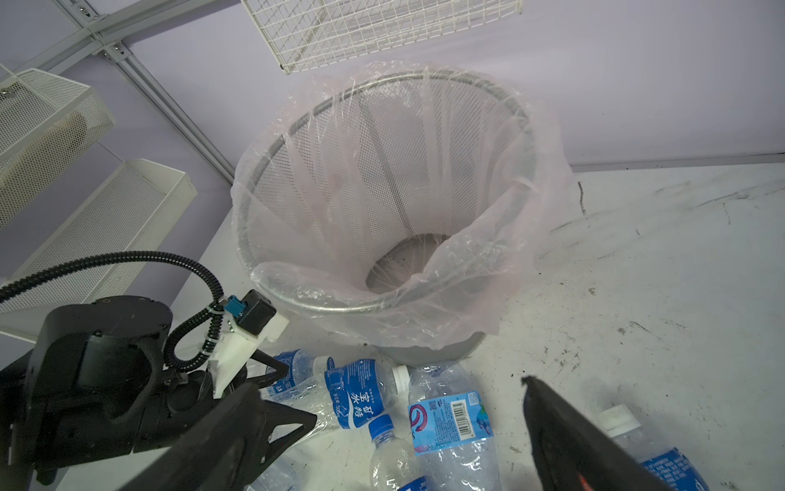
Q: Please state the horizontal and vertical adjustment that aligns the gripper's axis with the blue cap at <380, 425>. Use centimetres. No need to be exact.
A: To center the blue cap at <380, 425> on the tool axis, the gripper moves 1 cm left and 26 cm down.
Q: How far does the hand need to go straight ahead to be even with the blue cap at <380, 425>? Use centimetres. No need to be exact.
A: Projected onto the approach axis, the distance from the fingertips to the blue cap at <380, 425> comes to 15 cm.
